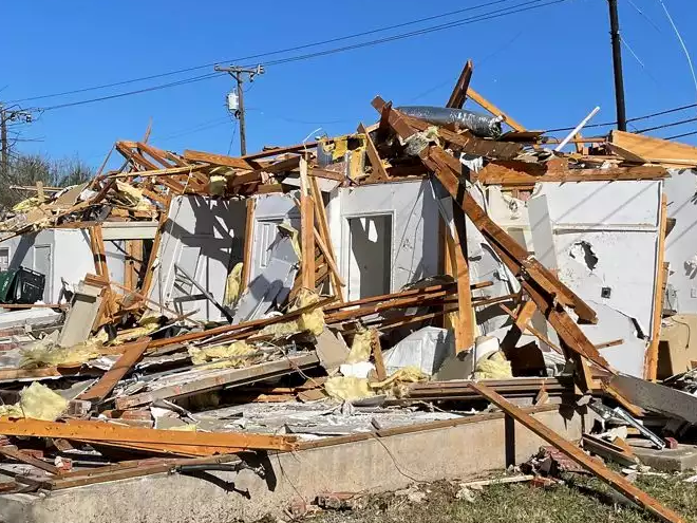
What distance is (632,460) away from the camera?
27.8 ft

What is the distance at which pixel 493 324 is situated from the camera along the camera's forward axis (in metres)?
11.1

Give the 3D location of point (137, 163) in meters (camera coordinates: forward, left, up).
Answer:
(17.54, 3.84, 1.80)

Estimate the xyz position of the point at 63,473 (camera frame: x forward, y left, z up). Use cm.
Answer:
(649, 194, -145)

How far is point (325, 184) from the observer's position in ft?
44.7

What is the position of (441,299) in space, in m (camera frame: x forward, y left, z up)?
(11.31, -1.14, -0.46)

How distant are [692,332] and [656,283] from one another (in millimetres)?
1013

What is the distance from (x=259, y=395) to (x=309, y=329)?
941 mm

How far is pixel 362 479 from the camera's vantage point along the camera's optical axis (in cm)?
745

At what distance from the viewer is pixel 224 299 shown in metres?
15.4

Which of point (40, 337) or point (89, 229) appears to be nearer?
point (40, 337)

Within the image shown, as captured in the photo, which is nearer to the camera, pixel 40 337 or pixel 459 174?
pixel 459 174

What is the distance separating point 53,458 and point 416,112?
843cm

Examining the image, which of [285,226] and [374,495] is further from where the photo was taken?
[285,226]

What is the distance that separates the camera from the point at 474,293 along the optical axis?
11.4 m

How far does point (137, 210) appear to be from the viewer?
1989cm

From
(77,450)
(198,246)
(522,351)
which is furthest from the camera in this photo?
(198,246)

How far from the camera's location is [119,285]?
15.9 metres

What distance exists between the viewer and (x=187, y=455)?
6859 millimetres

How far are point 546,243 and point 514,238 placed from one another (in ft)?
1.42

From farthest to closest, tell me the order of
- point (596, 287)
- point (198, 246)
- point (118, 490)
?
point (198, 246), point (596, 287), point (118, 490)

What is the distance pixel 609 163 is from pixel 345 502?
27.6ft

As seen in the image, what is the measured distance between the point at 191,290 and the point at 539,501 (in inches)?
388
